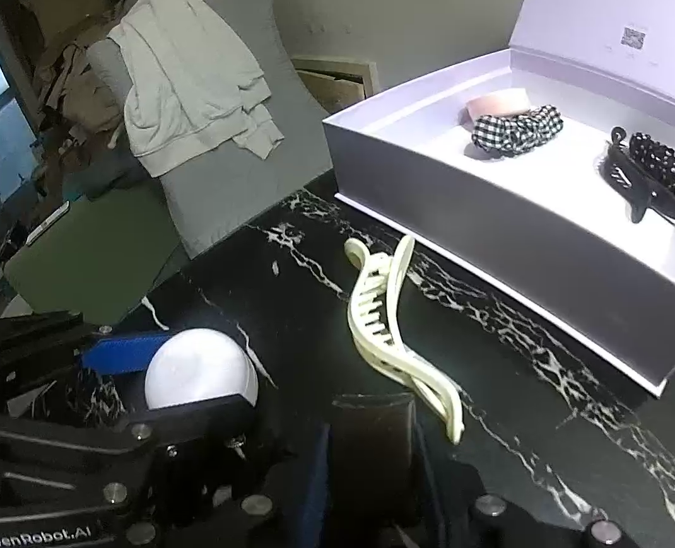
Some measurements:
what depth is the surface at x=147, y=391 at
No need to be exact. 0.15m, roughly.
How far off is the surface at x=147, y=391 from the surface at x=126, y=263? No need to be exact. Around 0.86m.
Which object has the greater depth, the surface at x=435, y=125 or the surface at x=126, y=263? The surface at x=126, y=263 is the farther one.
Any idea how far the surface at x=227, y=130 is from the surface at x=653, y=229? No need to be exact. The distance is about 0.78m.
How far from the camera would you say the surface at x=670, y=164 is? No need to be exact. Its depth is about 0.19m.
